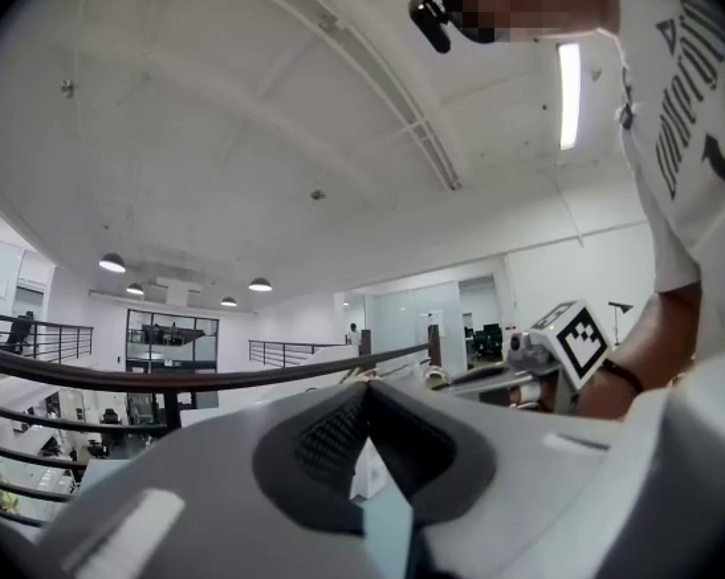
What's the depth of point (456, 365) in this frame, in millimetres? around 4437 mm
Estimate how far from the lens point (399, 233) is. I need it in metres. around 3.549 m
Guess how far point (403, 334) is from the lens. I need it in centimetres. around 530.7 cm
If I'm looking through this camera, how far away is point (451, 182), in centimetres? around 279.5 cm
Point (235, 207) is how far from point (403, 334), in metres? around 5.006 m
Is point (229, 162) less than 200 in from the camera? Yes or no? yes
